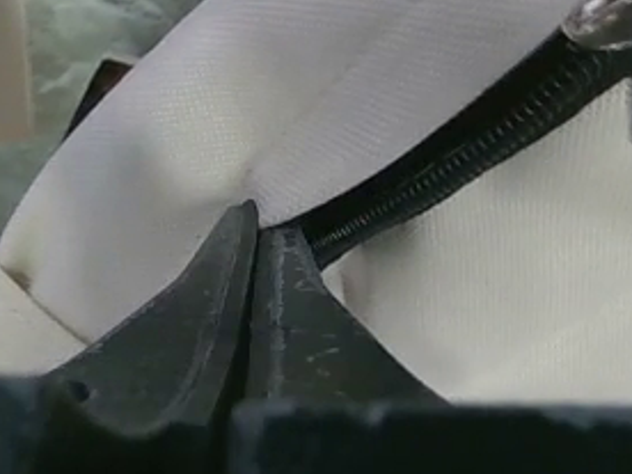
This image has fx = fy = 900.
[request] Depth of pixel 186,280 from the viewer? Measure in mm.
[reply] ~112 millimetres
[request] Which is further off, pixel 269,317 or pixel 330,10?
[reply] pixel 330,10
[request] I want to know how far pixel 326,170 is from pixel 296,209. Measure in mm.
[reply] ~8 millimetres
